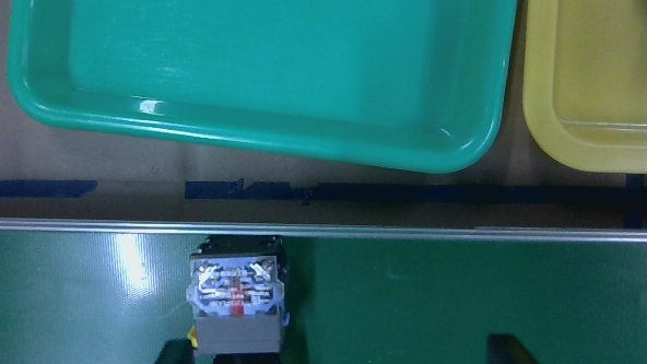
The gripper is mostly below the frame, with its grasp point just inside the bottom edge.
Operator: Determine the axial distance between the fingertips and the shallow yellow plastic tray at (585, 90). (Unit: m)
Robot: 0.121 m.
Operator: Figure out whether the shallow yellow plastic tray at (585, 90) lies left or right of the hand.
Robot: Right.
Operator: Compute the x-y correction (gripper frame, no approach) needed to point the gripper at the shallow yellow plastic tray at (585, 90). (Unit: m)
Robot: 0.140 m to the right / 0.086 m up.
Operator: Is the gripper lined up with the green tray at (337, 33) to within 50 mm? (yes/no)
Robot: No.
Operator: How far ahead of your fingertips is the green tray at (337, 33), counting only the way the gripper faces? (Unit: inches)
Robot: 5.0 in.
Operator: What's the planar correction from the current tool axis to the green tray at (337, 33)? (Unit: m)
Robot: 0.008 m to the right / 0.116 m up.
